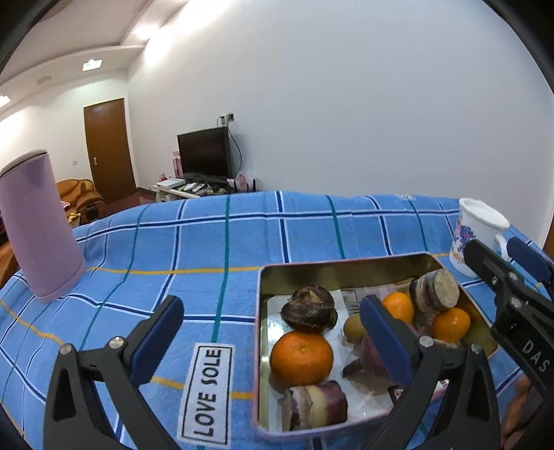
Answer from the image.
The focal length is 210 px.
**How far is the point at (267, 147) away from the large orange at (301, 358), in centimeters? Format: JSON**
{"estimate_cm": 156.0}

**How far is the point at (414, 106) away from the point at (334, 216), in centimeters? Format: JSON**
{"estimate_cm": 105.1}

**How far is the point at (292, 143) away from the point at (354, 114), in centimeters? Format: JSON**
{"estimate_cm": 48.5}

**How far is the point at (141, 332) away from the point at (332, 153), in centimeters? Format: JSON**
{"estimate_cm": 134.5}

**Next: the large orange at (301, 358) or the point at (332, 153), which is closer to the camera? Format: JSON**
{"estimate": "large orange at (301, 358)"}

